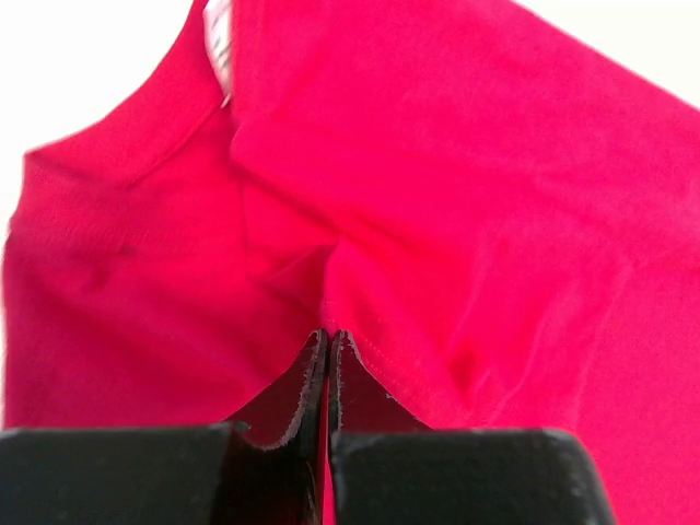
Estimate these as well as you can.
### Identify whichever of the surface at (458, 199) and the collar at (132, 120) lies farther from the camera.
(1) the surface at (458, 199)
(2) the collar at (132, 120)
1

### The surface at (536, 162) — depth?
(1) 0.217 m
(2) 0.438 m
1

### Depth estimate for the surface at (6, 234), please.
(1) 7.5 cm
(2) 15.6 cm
2

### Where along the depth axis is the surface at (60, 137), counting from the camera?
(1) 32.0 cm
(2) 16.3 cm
2

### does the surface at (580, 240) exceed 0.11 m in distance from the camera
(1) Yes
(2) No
1

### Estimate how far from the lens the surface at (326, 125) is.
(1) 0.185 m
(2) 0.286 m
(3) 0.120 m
1

